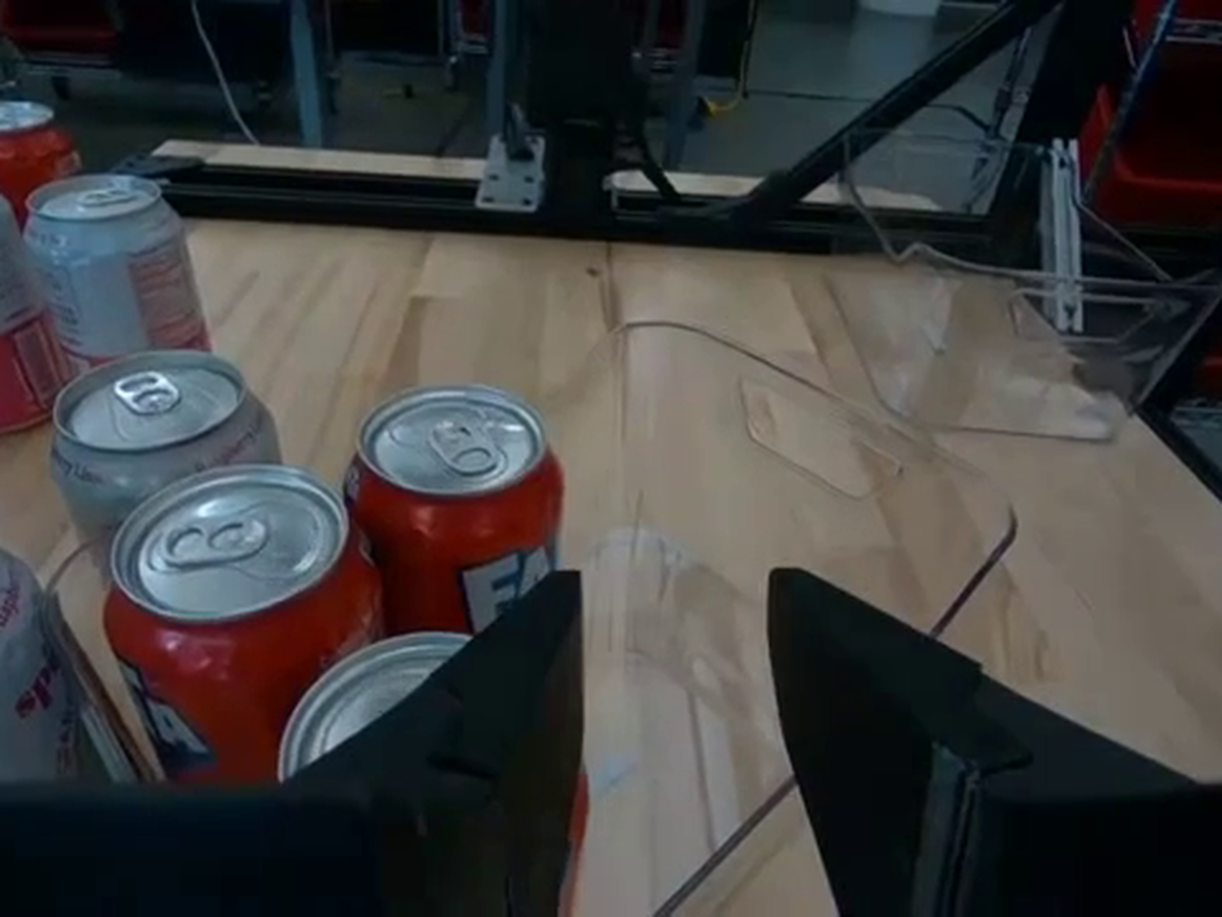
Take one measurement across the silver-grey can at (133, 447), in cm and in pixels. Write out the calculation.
Actual size ≈ 6.2 cm
Opposite edges: (61, 492), (243, 380)
Apparent size = √((243 - 61)² + (492 - 380)²) = 214 px
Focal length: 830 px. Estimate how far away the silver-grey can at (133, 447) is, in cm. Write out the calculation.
Distance from the camera = focal length · actual size / apparent size = 830 · 6.2 / 214 = 24.0 cm
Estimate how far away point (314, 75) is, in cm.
251.2
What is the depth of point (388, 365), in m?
0.51
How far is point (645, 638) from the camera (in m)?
0.35
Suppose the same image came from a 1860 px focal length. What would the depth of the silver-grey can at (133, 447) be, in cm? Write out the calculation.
Distance from the camera = focal length · actual size / apparent size = 1860 · 6.2 / 214 = 53.9 cm
